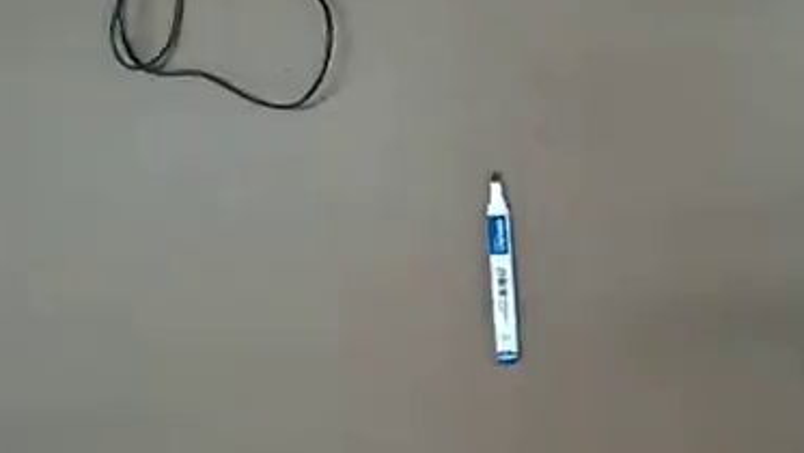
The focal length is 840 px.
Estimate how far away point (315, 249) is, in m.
0.61
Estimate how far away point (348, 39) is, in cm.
59.9
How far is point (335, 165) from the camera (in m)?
0.61
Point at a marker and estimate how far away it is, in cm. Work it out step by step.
Location: (503, 268)
Edge pixels: (495, 175), (509, 362)
Size in the image = sqrt((509 - 495)^2 + (362 - 175)^2) = 188 px
Actual size ≈ 13.4 cm
Distance = focal length * actual size / size in the image = 840 * 13.4 / 188 = 59.9 cm
